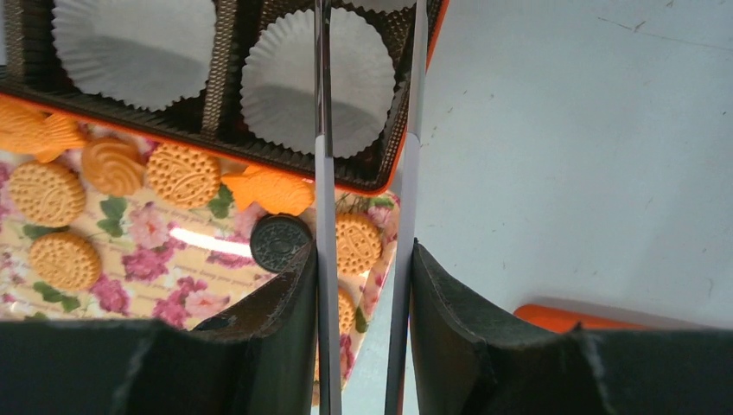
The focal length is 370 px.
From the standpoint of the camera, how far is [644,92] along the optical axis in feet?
0.816

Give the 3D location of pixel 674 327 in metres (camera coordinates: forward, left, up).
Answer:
(0.319, -0.264, -0.104)

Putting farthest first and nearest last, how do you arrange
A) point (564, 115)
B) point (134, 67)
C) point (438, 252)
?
1. point (438, 252)
2. point (564, 115)
3. point (134, 67)

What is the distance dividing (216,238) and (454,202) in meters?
0.180

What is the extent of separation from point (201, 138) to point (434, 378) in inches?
7.18

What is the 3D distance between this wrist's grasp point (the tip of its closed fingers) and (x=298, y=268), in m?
0.042

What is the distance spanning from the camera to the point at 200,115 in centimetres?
22.4

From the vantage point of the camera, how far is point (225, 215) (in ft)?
0.896

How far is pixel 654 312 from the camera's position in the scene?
1.036 feet

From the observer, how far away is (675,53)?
240 millimetres

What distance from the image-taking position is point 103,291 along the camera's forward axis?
29.6 centimetres

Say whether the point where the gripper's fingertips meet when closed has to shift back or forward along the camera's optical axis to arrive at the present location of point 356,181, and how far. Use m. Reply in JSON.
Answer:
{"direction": "forward", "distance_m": 0.070}

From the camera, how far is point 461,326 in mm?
72

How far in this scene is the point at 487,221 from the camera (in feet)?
0.927

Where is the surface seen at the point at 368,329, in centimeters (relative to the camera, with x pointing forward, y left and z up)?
(31.5, 0.1, -10.3)

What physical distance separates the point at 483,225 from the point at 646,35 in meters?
0.160

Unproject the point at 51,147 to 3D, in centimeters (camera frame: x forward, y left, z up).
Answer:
(24.3, 21.0, 4.0)

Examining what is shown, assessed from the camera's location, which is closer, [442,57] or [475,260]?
[442,57]

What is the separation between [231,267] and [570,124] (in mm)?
270

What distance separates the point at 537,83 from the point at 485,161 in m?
0.060

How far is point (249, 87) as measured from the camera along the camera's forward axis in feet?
0.735

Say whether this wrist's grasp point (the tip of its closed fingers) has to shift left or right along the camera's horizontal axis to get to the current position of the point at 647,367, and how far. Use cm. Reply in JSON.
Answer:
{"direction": "right", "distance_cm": 2.5}

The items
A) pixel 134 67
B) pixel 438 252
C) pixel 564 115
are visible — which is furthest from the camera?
pixel 438 252

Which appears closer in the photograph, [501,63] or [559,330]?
[501,63]

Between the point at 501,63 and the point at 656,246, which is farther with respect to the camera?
the point at 656,246

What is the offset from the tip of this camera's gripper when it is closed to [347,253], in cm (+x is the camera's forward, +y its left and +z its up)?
(12.6, 1.5, -1.7)

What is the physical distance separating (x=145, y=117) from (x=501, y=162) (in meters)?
0.230
